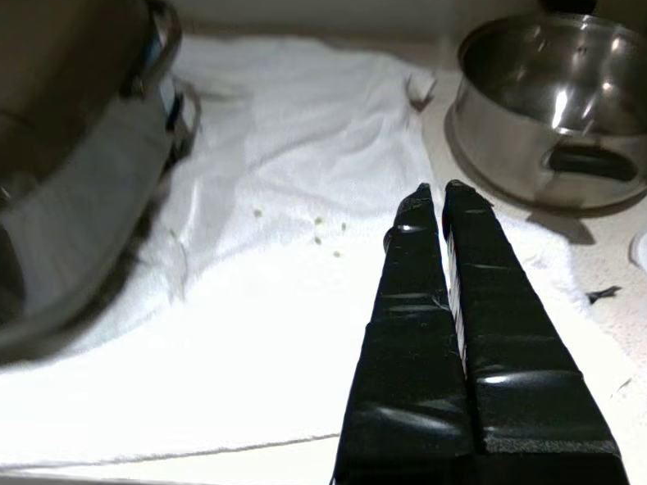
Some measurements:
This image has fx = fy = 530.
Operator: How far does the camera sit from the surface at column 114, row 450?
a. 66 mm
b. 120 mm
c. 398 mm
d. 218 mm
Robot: c
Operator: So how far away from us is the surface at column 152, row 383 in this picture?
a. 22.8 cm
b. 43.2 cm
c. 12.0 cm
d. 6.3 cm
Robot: b
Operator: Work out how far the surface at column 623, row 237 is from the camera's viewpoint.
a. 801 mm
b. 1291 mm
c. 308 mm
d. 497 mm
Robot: d
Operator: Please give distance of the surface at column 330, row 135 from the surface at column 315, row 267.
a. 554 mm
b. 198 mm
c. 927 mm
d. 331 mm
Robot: b
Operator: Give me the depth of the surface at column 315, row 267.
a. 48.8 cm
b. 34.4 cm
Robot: a
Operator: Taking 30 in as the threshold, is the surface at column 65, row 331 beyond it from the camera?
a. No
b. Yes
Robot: a
